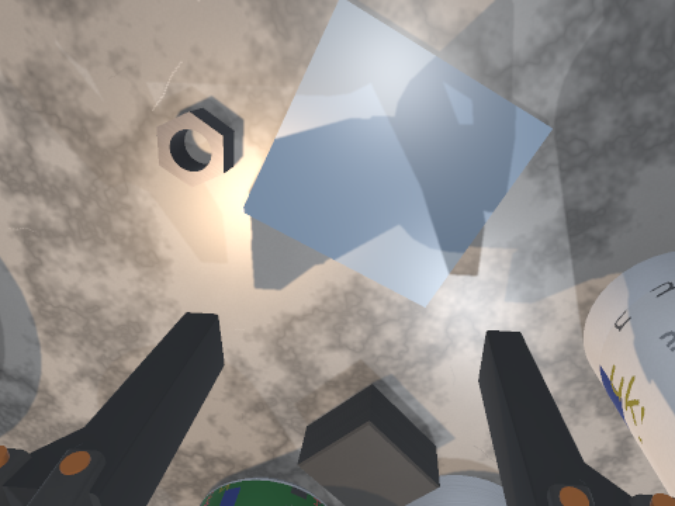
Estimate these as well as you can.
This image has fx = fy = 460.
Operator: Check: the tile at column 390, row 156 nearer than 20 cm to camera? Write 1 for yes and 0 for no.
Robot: 1
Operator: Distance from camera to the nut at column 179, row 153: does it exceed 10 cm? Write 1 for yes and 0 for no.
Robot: 1
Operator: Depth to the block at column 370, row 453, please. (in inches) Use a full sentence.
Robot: Looking through the camera, the block at column 370, row 453 is about 6.4 in away.
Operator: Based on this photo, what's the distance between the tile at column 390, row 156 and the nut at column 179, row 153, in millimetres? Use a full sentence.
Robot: The direct distance between the tile at column 390, row 156 and the nut at column 179, row 153 works out to 64 mm.
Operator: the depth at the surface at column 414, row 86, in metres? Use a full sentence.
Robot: Seen from the camera, the surface at column 414, row 86 lies at a depth of 0.129 m.
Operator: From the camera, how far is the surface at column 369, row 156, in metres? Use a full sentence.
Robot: The range from the camera to the surface at column 369, row 156 is 0.138 m.
